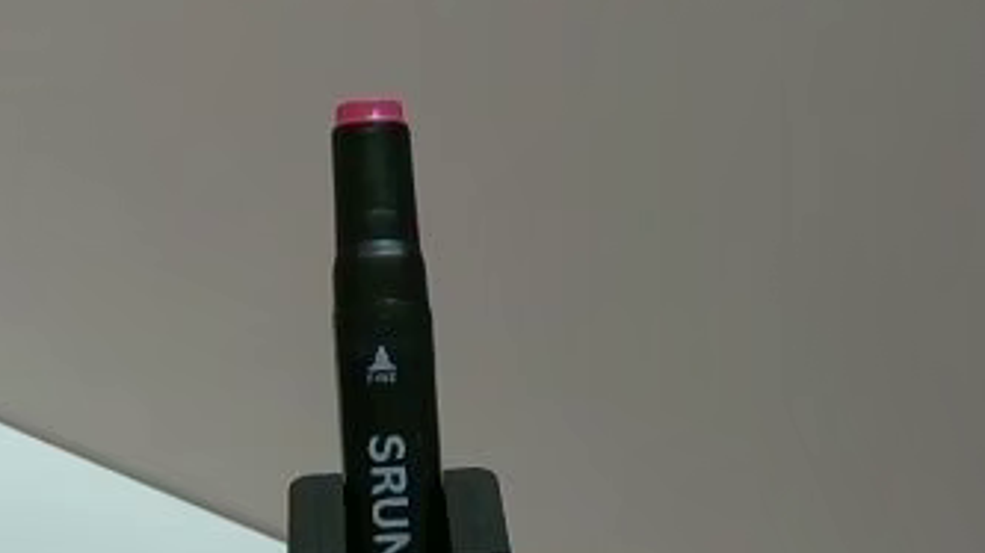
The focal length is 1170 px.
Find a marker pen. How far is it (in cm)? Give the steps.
Position in the image: (383, 311)
Opposite edges: (342, 424), (437, 419)
Apparent size = √((437 − 342)² + (424 − 419)²) = 95 px
Actual size ≈ 1.2 cm
Depth = focal length × actual size / apparent size = 1170 × 1.2 / 95 = 14.8 cm
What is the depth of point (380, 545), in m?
0.15
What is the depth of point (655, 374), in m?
0.38
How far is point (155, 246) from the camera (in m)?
0.45
